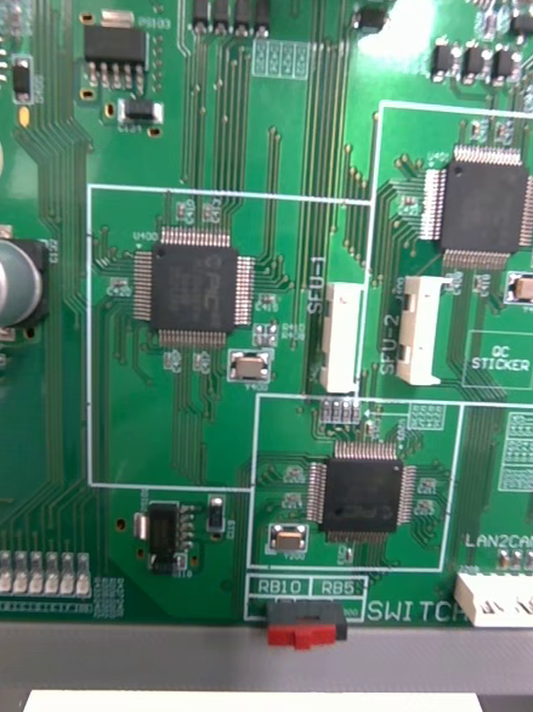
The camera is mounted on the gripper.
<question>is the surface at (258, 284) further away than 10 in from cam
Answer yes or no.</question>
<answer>No.</answer>
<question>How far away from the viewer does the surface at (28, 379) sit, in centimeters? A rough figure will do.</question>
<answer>21 cm.</answer>
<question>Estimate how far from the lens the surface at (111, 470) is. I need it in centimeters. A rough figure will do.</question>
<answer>21 cm.</answer>
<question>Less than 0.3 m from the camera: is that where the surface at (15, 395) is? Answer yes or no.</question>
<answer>Yes.</answer>
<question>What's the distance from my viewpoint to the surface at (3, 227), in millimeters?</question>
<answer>195 mm.</answer>
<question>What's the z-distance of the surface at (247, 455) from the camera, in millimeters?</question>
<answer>217 mm.</answer>
